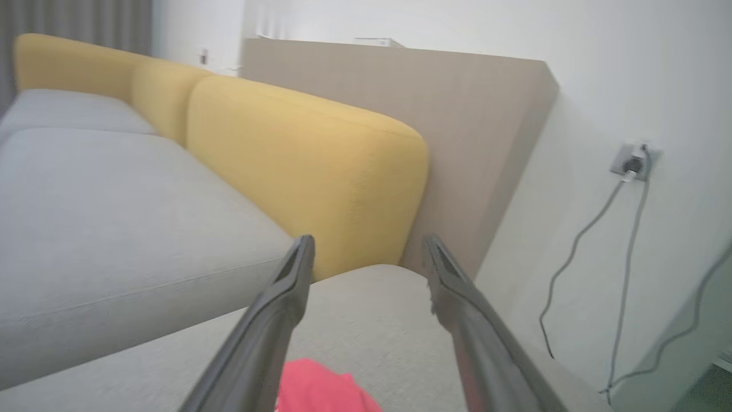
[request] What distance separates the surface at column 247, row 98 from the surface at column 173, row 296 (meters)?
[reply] roughly 0.736 meters
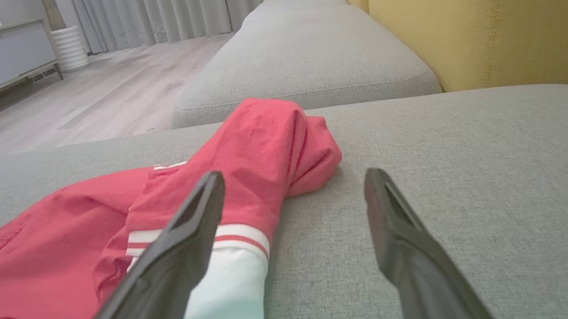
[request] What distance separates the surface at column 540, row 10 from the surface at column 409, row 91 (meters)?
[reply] roughly 0.236 meters
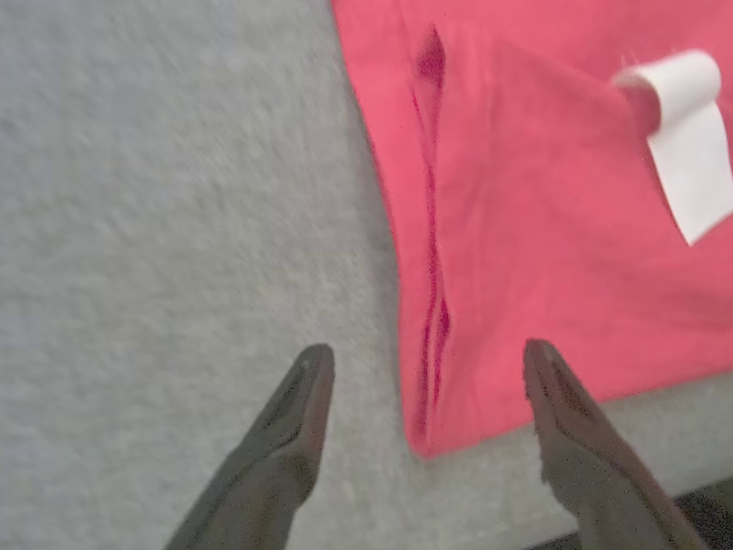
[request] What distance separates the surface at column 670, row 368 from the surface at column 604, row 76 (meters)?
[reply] roughly 0.093 meters
